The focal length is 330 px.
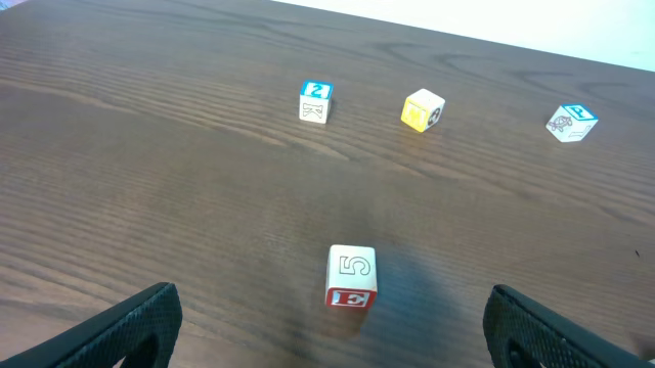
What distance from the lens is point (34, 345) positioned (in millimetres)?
190

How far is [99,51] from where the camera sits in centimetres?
40.6

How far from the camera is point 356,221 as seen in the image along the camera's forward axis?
0.270 meters

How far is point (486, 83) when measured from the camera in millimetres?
441

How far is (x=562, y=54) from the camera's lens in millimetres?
529

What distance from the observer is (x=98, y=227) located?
244 mm

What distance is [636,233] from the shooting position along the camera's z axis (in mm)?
290

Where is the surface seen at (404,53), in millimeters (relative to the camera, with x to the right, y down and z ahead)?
(108, -188, 476)

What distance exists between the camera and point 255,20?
50.3 centimetres

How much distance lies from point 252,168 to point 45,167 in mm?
172

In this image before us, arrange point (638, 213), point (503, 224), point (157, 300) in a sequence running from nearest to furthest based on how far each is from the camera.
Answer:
point (157, 300), point (503, 224), point (638, 213)

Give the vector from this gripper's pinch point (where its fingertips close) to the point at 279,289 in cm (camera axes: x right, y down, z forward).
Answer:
(-3.3, 3.8, 13.0)

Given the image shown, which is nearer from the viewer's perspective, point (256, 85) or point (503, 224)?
point (503, 224)

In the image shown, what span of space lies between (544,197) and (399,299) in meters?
0.185

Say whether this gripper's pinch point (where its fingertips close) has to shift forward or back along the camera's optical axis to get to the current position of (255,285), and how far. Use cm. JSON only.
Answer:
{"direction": "forward", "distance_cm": 13.1}

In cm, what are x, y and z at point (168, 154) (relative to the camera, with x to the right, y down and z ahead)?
(-14.6, -2.7, 30.0)

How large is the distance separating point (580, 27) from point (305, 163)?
1.723 feet

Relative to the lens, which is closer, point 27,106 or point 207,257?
point 207,257

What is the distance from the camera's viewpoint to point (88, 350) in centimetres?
6.2

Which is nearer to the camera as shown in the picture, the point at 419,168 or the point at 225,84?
the point at 419,168

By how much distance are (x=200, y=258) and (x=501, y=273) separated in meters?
0.224

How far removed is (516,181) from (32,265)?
39.7 centimetres

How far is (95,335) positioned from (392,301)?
19.3cm

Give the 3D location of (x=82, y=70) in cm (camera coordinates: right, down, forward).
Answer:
(-28.3, -13.1, 37.6)

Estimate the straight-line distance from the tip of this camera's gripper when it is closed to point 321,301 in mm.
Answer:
136

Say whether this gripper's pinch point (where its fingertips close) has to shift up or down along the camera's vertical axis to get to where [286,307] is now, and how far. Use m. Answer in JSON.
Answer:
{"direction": "down", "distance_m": 0.047}

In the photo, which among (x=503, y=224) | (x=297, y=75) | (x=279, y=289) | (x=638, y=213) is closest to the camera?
(x=279, y=289)
